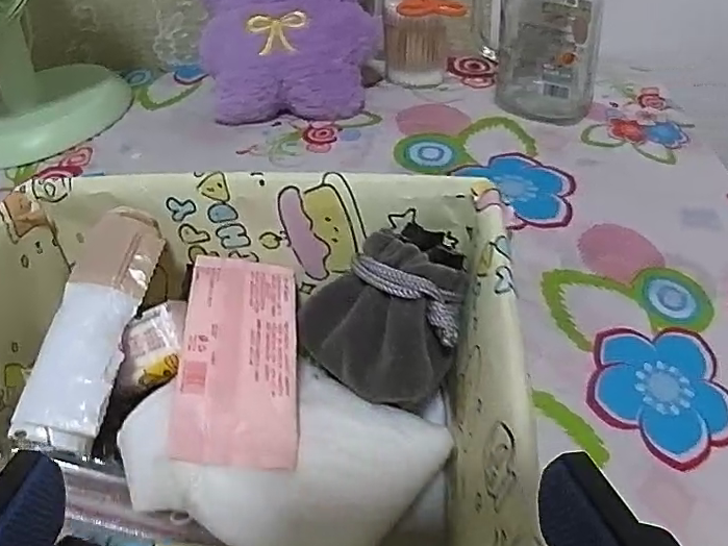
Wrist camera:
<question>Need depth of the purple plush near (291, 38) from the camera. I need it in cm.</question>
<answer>44.6 centimeters</answer>
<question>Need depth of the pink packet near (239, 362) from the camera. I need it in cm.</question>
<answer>20.6 centimeters</answer>
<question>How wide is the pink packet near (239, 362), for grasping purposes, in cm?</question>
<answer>3.7 centimeters</answer>
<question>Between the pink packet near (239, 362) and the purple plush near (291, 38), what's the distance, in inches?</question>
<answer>12.4 inches</answer>
